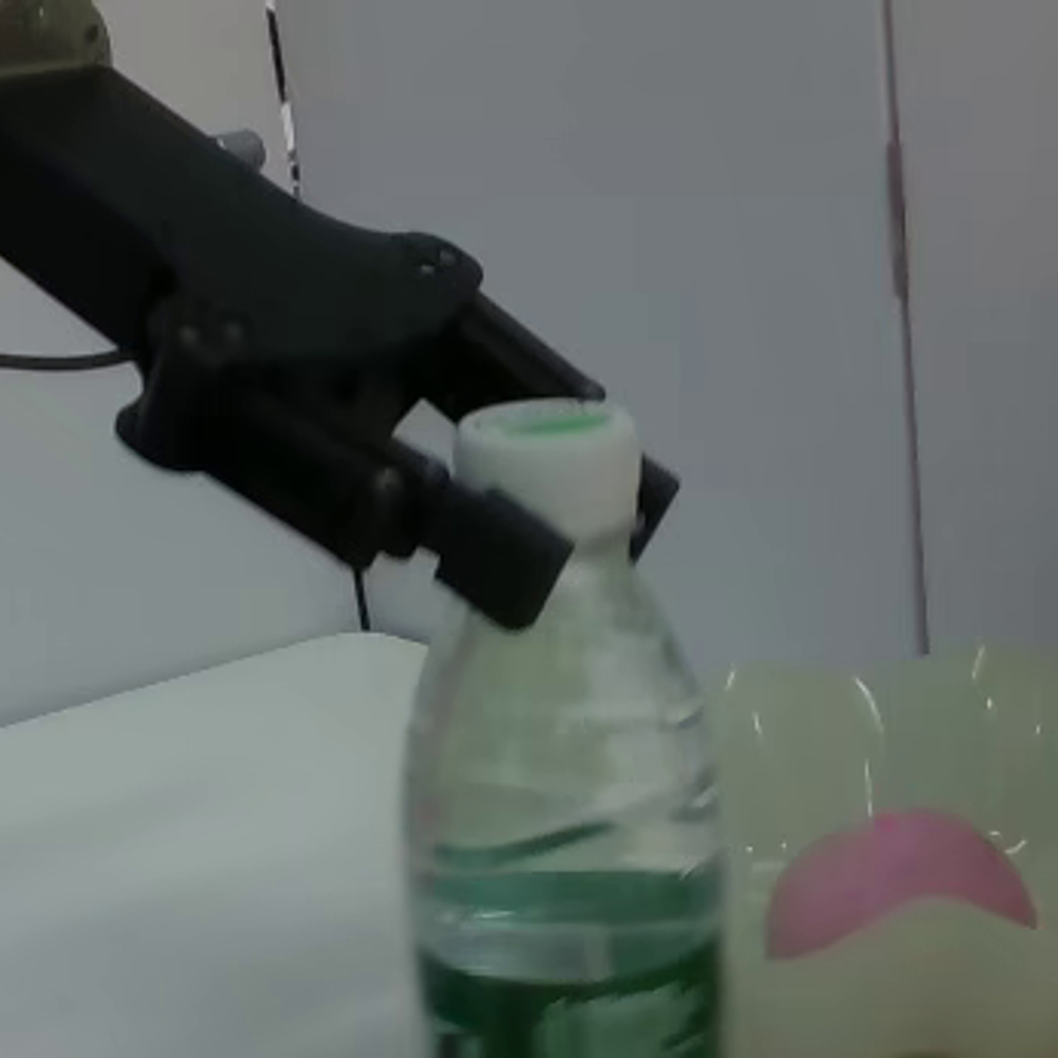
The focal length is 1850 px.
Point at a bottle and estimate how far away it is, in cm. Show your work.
Location: (564, 772)
Endpoints: (412, 880), (721, 864)
Apparent size = √((721 − 412)² + (880 − 864)²) = 309 px
Actual size ≈ 5.7 cm
Depth = focal length × actual size / apparent size = 1850 × 5.7 / 309 = 34.1 cm
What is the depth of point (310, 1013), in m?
0.535
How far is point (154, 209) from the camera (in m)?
0.350
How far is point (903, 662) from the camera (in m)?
0.584
